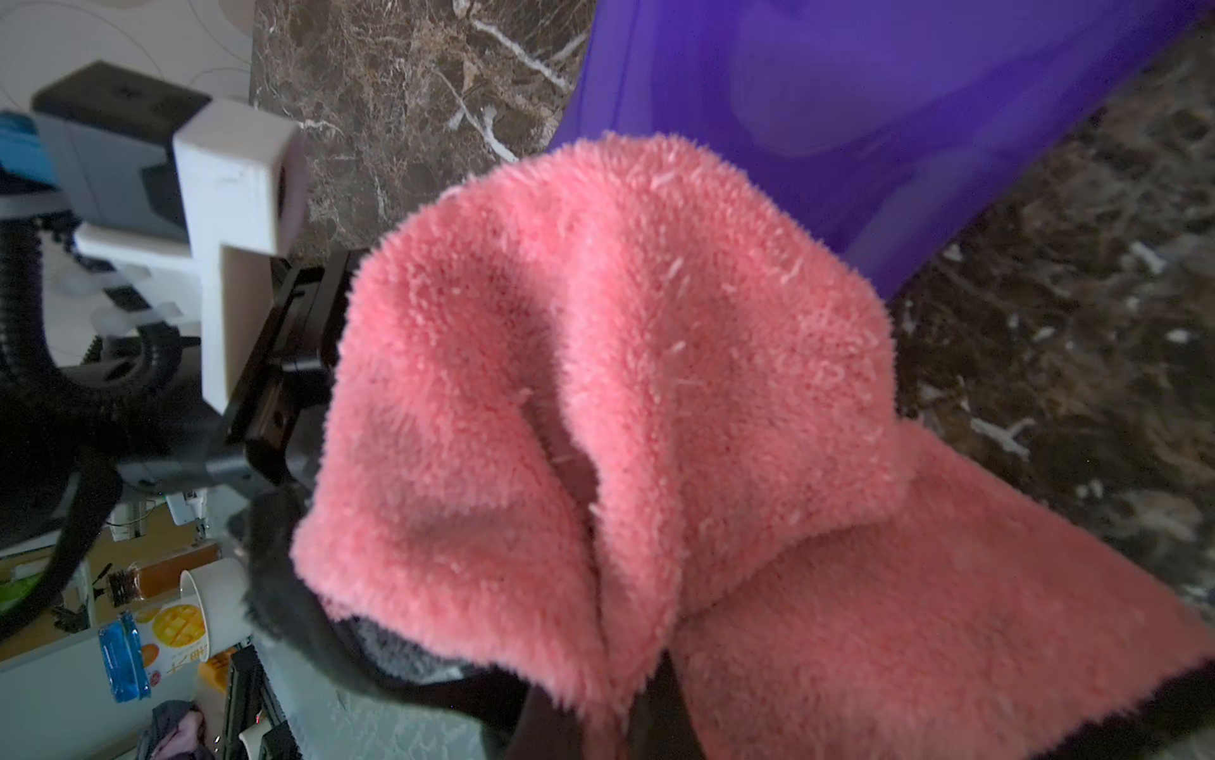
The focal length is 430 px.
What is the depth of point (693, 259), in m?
0.072
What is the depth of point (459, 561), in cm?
6.6
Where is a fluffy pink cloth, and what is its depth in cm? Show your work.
Pixel: (626, 468)
Opposite edges: (574, 706), (891, 342)
Apparent span = √((891 - 574)² + (706 - 342)²) = 483 px
Physical span ≈ 7.6 cm
Depth = focal length · physical span / apparent span = 430 · 7.6 / 483 = 6.8 cm
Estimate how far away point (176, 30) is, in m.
0.398
